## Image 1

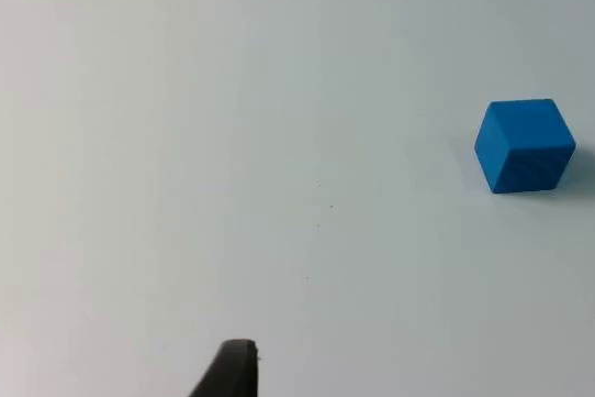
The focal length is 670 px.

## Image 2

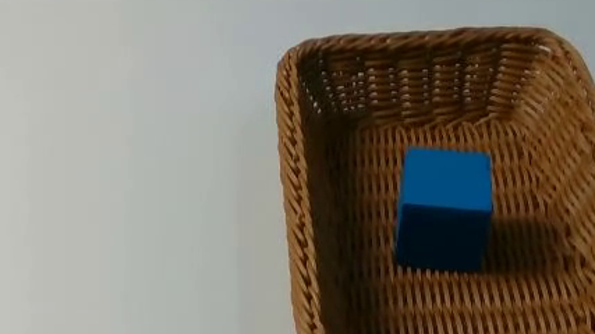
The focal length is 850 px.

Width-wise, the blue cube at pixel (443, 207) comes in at 5.2 cm.
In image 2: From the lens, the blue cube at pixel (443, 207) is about 47.7 cm away.
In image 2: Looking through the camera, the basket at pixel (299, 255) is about 45.4 cm away.
